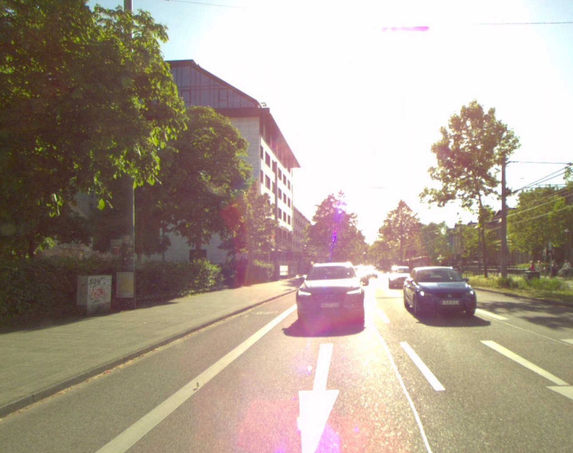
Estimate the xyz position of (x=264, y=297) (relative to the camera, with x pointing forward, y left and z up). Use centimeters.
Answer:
(2027, 107, -360)

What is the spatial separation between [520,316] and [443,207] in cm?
1485

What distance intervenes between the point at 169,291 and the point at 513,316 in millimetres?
13609

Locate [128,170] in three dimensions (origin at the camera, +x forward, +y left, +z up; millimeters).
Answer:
(11961, 4332, 1509)

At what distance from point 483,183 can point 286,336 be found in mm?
21233

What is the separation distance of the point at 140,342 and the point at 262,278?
26403 mm

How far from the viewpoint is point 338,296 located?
34.4 ft

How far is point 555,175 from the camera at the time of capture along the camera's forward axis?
72.4 feet

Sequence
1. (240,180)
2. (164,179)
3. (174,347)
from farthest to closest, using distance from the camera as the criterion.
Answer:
(240,180)
(164,179)
(174,347)

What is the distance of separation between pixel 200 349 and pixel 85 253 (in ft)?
202

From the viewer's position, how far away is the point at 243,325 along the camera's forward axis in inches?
467

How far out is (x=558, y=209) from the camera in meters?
53.2

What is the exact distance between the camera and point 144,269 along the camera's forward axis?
16.3 meters

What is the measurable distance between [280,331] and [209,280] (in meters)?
13.1

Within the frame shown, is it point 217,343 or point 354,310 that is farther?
point 354,310

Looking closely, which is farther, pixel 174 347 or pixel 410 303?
pixel 410 303

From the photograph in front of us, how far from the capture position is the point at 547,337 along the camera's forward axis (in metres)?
8.06

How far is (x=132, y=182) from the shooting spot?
12.1 m

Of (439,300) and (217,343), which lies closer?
(217,343)

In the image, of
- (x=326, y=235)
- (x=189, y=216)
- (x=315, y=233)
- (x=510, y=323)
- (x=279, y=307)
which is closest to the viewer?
(x=510, y=323)

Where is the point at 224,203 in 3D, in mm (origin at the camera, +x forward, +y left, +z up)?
(23782, 3424, 1265)

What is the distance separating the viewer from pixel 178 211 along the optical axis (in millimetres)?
23464

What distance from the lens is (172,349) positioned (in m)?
8.56
